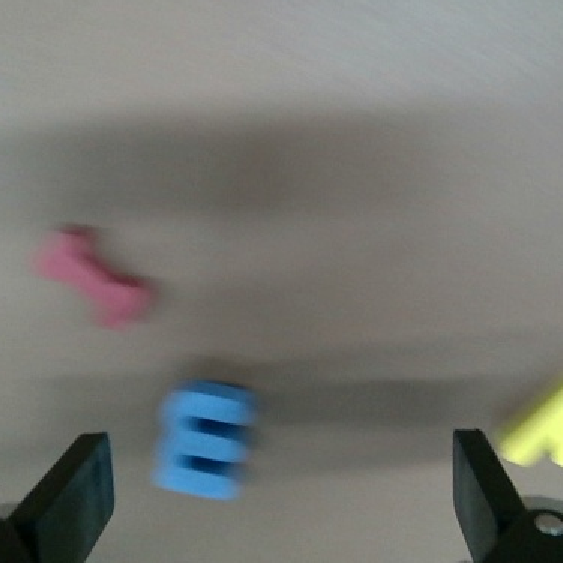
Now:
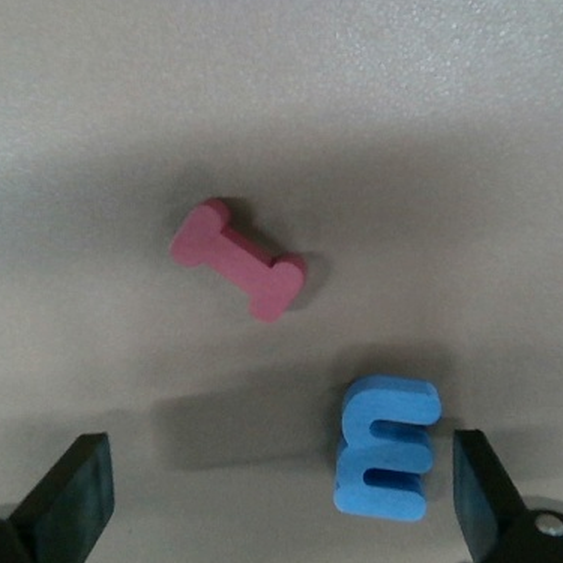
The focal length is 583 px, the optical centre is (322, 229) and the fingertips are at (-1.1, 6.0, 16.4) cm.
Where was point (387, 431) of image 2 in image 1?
[202, 426]
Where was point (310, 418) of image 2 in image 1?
[139, 411]
